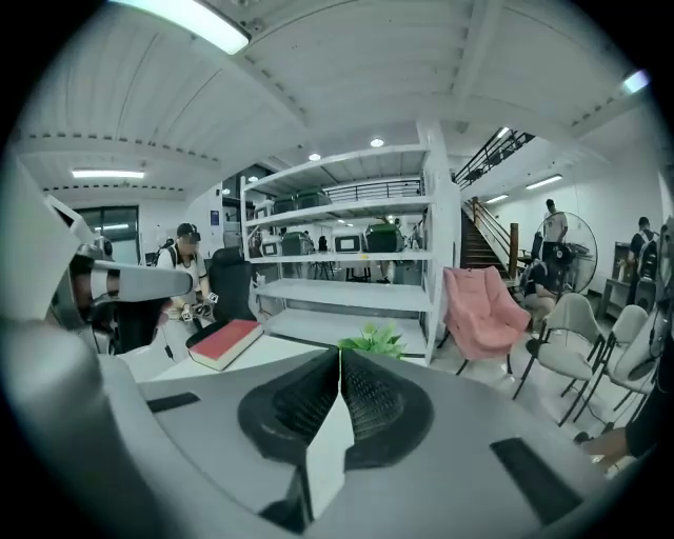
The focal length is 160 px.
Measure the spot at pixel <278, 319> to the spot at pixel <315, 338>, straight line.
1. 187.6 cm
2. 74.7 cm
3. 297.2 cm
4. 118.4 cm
2. 74.7 cm
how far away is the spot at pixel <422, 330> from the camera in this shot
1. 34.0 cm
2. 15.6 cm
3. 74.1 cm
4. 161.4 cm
4. 161.4 cm
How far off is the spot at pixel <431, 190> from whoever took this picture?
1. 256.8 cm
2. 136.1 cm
2. 136.1 cm
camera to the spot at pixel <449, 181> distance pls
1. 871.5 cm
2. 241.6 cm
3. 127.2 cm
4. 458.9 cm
3. 127.2 cm
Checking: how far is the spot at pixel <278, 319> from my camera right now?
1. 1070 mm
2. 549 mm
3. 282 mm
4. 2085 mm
4. 2085 mm
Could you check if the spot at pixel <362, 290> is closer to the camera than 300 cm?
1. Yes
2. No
1. Yes
